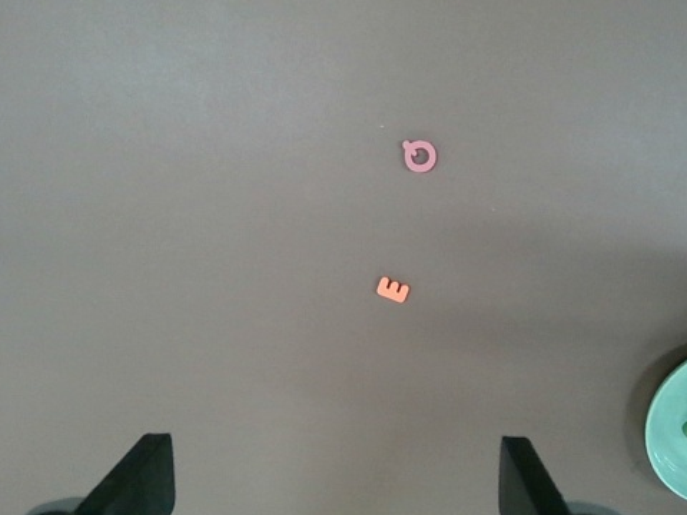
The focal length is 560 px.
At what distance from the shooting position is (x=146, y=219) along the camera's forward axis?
61.3cm

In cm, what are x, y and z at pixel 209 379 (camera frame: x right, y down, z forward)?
(-15.3, 14.1, 64.5)

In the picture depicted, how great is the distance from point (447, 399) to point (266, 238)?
0.899 ft

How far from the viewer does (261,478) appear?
0.666 m

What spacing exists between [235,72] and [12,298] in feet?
1.183

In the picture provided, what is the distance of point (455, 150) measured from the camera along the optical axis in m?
0.576

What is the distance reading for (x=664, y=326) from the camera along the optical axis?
0.596 metres

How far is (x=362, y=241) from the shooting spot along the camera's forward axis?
601 mm

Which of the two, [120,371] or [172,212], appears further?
[120,371]

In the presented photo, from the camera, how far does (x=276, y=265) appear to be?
0.613 m

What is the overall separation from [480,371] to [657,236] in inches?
9.51

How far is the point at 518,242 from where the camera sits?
589mm

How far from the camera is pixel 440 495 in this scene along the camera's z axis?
25.78 inches

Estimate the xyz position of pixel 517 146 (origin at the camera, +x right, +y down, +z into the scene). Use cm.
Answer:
(18.2, -11.6, 57.1)

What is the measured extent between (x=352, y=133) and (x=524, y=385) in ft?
1.116

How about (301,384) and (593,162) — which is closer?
(593,162)

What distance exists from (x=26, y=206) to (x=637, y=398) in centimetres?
71.6

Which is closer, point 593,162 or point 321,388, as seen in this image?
point 593,162

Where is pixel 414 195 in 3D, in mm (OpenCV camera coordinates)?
(76, -66, 588)

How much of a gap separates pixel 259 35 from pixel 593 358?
50.1 centimetres

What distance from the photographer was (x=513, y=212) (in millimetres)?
584
